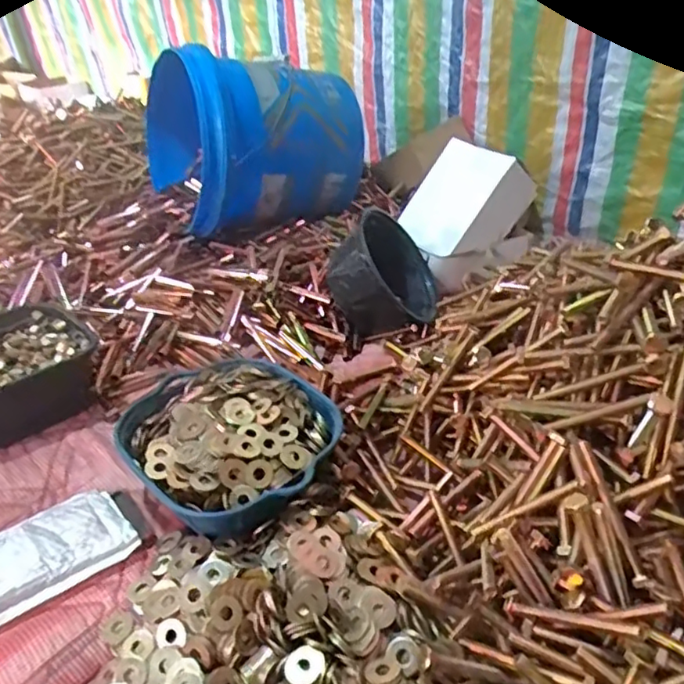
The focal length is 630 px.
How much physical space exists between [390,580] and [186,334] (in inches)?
16.44

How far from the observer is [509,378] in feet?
1.917

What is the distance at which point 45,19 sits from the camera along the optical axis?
2.344 m

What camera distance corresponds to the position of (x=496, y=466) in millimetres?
529

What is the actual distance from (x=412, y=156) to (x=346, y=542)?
793 mm

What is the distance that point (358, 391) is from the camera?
725 millimetres

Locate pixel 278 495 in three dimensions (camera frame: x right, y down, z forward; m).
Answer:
(-0.053, 0.128, 0.524)

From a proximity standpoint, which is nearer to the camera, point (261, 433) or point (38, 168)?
point (261, 433)

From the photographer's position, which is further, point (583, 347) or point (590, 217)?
point (590, 217)

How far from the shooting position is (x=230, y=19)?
148.8 cm

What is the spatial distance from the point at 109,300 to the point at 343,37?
743 mm

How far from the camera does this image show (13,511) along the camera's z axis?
0.583 meters

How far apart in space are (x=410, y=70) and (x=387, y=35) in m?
0.079

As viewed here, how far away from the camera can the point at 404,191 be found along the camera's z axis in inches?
44.35

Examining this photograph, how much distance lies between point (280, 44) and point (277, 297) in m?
0.847

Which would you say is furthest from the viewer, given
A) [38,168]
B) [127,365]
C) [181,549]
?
[38,168]

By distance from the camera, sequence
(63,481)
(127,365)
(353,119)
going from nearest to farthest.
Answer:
(63,481)
(127,365)
(353,119)

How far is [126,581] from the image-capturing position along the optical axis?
1.719 feet

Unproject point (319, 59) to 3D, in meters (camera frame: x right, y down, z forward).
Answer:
(-0.048, -0.606, 1.343)

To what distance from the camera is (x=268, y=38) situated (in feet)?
4.622

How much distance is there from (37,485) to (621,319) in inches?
22.18

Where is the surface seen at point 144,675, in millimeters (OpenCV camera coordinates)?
(-147, 248, 466)

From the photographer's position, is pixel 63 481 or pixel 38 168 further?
pixel 38 168
